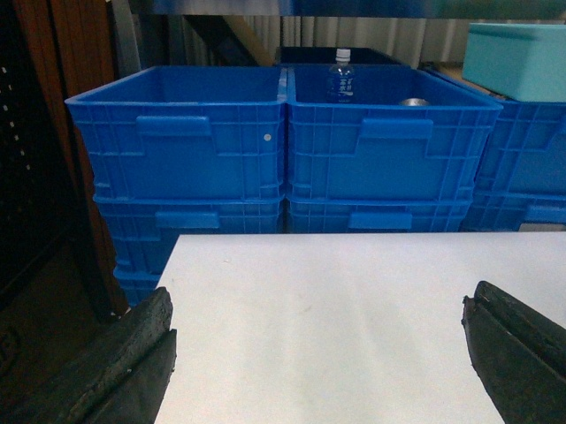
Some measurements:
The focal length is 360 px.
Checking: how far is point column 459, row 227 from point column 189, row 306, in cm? 50.0 cm
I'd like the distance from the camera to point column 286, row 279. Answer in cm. 49.8 cm
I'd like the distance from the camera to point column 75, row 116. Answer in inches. 19.9 in
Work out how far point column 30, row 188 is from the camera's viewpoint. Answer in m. 0.793 m
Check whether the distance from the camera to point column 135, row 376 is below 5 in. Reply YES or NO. YES
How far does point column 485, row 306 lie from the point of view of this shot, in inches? 3.7 in
